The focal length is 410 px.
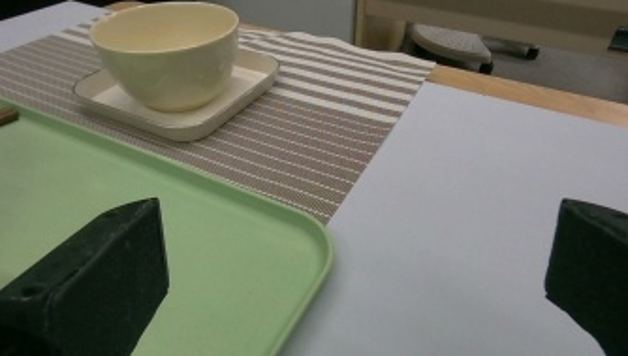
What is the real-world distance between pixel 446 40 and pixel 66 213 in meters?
1.801

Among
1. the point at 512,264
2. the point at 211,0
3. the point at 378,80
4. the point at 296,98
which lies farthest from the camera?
the point at 211,0

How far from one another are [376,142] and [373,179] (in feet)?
0.156

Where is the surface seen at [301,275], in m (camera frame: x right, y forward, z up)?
(-0.007, 0.226, -0.054)

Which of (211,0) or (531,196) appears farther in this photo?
(211,0)

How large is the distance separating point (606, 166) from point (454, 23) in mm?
1183

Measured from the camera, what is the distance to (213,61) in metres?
0.326

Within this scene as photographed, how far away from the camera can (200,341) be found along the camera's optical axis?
0.196m

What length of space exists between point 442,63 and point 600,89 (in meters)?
0.647

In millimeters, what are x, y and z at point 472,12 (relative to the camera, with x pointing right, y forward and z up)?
(506, 1304, 528)

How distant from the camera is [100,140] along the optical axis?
312 millimetres

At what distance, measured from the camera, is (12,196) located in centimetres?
27.4

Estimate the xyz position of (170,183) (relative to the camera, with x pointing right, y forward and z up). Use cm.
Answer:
(-10.0, 28.5, -0.4)

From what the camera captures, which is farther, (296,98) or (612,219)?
(296,98)

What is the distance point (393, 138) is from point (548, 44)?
1188 millimetres

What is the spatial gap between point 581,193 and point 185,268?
0.271 m

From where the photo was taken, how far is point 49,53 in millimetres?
464

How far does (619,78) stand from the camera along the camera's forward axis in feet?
5.740

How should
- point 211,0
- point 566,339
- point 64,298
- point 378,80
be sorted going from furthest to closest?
1. point 211,0
2. point 378,80
3. point 566,339
4. point 64,298

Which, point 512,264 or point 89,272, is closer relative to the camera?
point 89,272

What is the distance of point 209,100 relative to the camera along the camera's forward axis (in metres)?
0.360

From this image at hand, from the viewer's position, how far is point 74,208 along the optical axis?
0.266 m

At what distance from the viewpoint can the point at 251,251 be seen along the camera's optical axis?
23.9 cm
